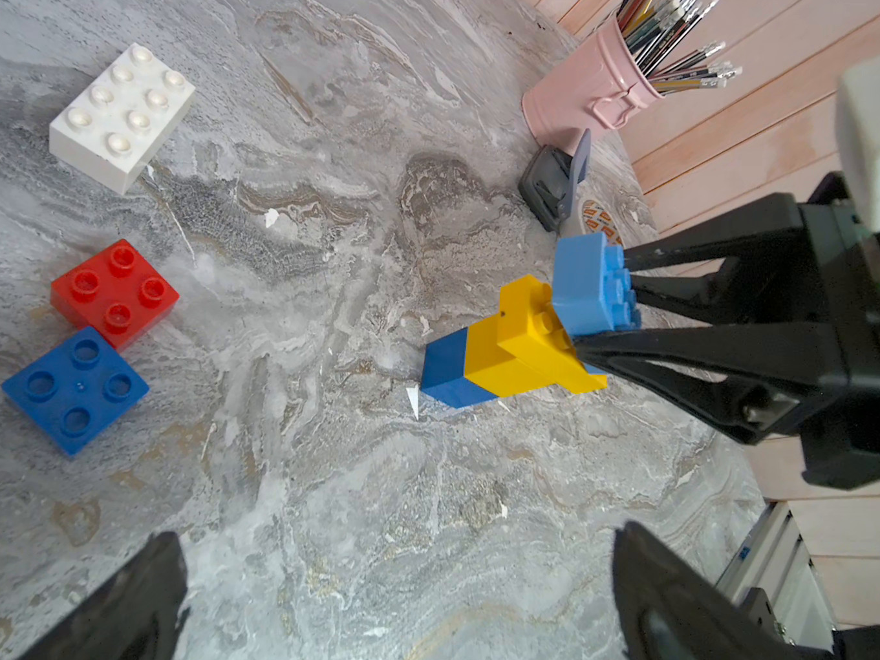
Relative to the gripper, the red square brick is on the left.
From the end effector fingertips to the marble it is 5.8 inches.
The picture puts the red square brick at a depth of 6.8 inches.
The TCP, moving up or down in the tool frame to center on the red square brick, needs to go 0.4 inches up.
